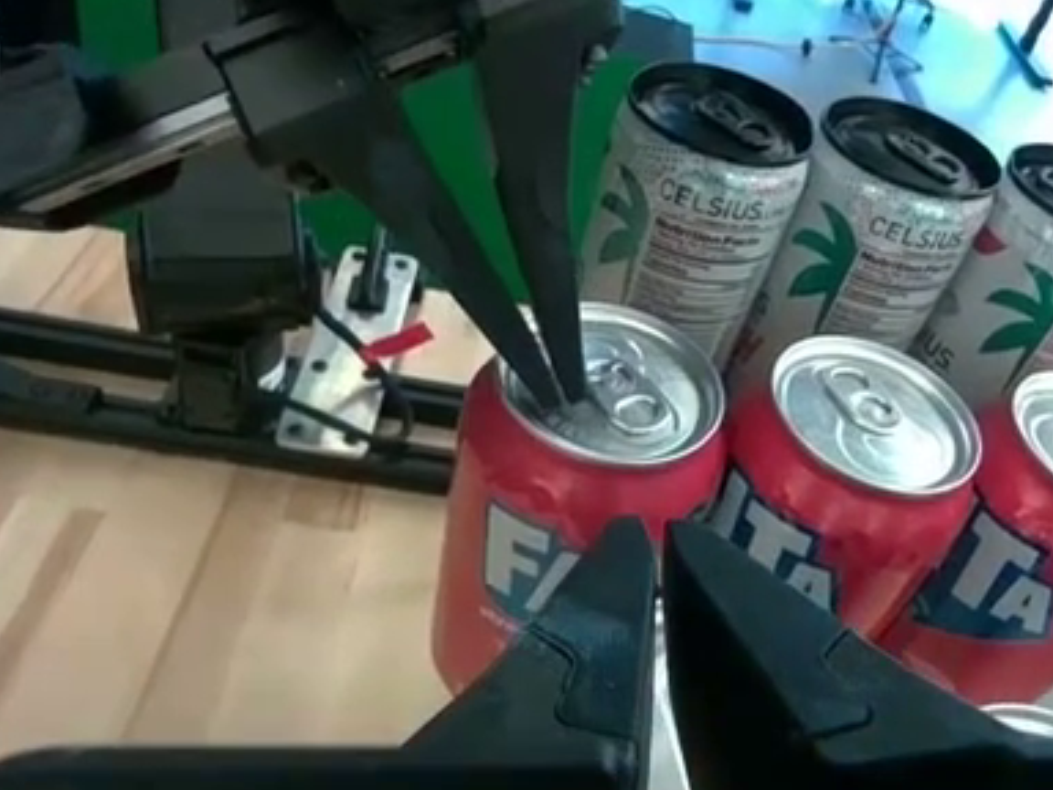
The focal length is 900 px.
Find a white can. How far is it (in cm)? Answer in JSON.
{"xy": [903, 174], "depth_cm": 24.3}
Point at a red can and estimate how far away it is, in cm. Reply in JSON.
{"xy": [590, 462], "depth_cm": 19.3}
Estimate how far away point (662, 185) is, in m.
0.235
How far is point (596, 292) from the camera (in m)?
0.263
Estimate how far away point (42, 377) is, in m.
0.484
